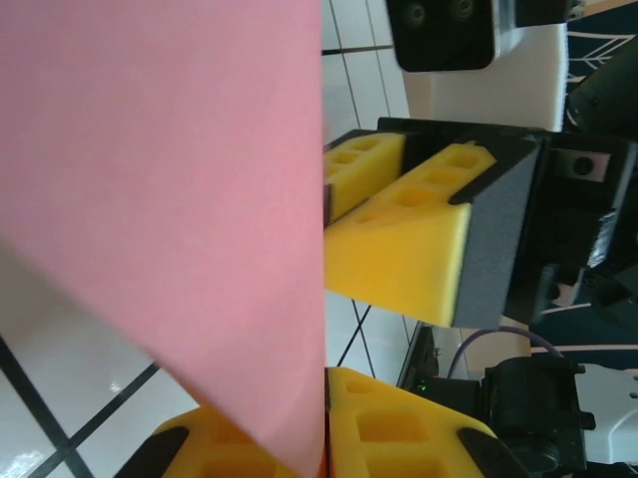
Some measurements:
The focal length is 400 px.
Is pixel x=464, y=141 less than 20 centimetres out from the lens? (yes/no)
Yes

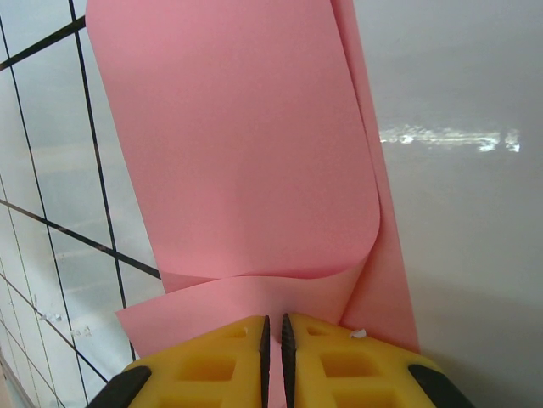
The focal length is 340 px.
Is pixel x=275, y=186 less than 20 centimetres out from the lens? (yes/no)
Yes

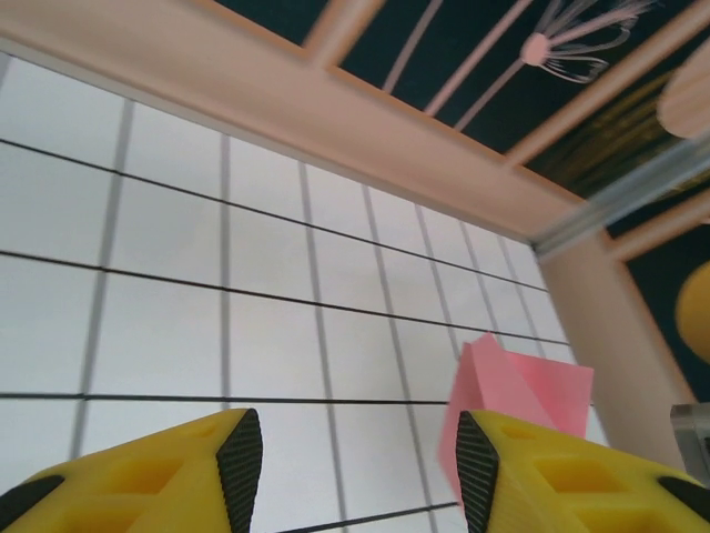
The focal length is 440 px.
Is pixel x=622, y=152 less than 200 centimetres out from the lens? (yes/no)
Yes

